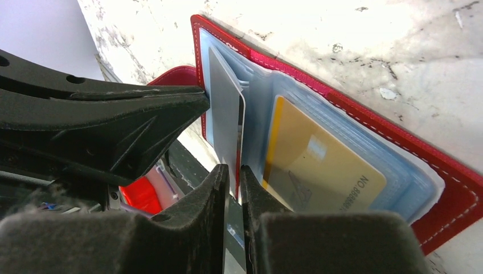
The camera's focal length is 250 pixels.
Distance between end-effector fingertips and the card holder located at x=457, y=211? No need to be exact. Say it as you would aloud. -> Four inches.
